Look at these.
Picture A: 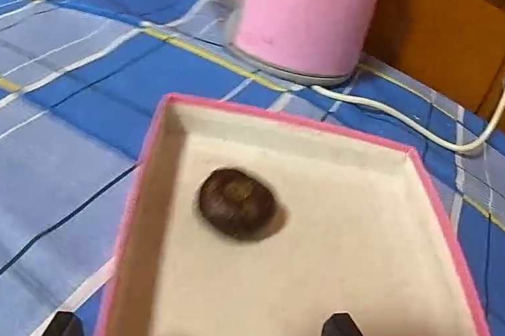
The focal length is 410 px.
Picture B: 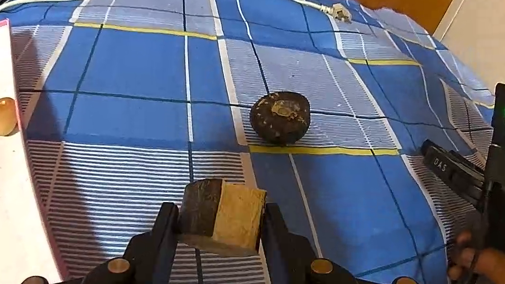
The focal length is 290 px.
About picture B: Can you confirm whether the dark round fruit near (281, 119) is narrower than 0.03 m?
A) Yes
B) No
B) No
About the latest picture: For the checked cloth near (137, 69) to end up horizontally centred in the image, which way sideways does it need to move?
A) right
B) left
A) right
